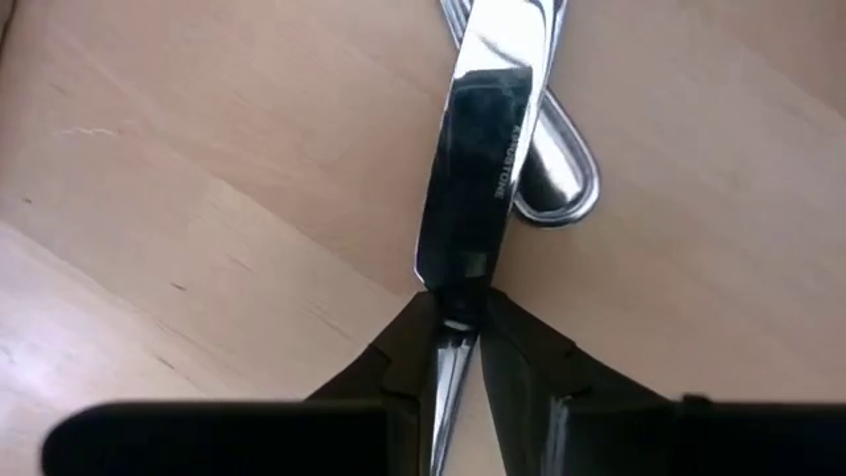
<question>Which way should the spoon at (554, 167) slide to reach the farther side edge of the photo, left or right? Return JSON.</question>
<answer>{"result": "left"}</answer>
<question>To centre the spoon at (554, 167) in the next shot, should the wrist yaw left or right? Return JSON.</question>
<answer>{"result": "right"}</answer>
